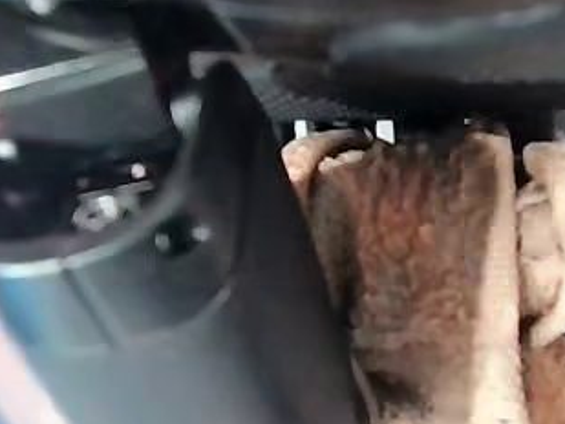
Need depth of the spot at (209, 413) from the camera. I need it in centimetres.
7.2
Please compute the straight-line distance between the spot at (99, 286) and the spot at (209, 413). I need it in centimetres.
2.3
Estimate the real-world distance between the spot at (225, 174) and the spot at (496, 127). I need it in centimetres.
4.4
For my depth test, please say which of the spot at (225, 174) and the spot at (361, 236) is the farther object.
spot at (361, 236)
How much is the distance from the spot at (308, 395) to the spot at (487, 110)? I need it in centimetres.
4.9
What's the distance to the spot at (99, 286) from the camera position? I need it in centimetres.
6.1
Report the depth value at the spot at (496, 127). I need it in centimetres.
8.3
